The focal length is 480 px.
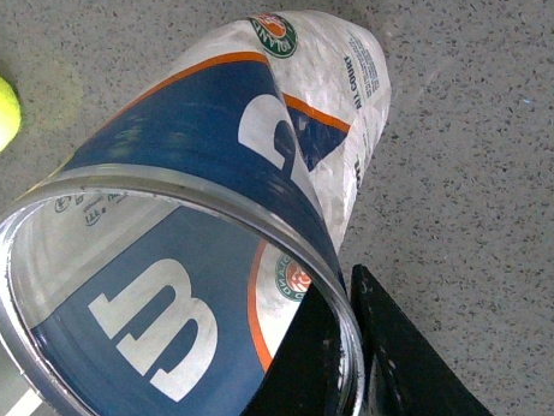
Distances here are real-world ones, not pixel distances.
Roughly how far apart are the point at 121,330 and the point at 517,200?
22.9 centimetres

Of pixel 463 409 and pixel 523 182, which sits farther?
pixel 523 182

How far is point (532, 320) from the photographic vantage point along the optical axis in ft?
0.96

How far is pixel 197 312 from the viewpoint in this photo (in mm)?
125

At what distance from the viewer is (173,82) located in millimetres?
104

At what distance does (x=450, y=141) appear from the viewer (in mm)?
264

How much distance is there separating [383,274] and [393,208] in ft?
0.16

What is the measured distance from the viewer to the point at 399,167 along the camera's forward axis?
0.28 m

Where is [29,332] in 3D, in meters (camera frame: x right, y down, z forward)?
(-0.050, 0.025, 0.099)

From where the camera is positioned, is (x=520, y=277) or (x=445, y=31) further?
(x=520, y=277)

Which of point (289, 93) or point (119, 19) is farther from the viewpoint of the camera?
point (119, 19)

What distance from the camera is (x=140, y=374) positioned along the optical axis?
0.11 meters

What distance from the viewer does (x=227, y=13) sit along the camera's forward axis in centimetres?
28.1

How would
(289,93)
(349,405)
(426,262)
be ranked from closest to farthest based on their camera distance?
(349,405) → (289,93) → (426,262)

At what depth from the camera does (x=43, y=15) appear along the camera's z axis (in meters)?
0.33

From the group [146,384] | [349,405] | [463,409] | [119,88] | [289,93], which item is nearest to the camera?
[463,409]

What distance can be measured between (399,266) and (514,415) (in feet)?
0.44

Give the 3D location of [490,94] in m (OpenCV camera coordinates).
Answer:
(0.113, -0.060, 0.245)

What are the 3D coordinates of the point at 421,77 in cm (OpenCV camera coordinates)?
(7.9, -7.1, 25.5)

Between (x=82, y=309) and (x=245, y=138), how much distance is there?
0.06 meters

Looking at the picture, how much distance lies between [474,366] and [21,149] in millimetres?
386

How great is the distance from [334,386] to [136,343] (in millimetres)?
63

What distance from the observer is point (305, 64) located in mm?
152
